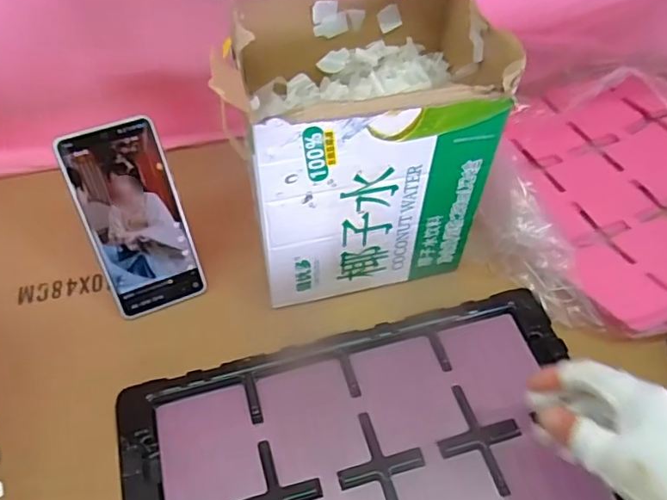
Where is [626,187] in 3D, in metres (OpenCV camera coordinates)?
(0.311, -0.067, 0.613)

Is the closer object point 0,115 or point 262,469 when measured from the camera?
point 262,469

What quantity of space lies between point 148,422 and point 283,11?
13.51 inches

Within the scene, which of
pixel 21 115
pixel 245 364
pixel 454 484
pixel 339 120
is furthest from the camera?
pixel 21 115

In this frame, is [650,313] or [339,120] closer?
[339,120]

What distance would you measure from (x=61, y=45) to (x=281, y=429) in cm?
39.9

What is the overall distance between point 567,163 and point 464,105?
308 mm

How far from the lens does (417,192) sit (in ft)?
1.461

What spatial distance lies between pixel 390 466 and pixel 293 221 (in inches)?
7.82

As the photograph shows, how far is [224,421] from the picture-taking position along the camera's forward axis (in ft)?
1.486

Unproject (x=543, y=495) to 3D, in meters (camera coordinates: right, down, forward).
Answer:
(0.155, 0.181, 0.423)

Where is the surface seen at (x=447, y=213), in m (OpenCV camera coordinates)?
(0.095, -0.030, 0.475)

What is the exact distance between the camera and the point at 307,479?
0.427 metres

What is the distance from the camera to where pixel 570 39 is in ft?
2.081

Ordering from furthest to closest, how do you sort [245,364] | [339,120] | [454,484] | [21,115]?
[21,115] > [245,364] > [454,484] > [339,120]

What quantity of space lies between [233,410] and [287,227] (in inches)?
6.06

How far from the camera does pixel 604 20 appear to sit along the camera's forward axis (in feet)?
2.039

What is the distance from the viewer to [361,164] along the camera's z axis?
40.9cm

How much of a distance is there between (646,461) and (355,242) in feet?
0.826

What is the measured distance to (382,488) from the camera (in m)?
0.423

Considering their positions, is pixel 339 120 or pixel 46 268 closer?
pixel 339 120

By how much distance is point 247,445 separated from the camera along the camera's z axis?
441 millimetres

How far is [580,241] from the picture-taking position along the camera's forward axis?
1.854 ft
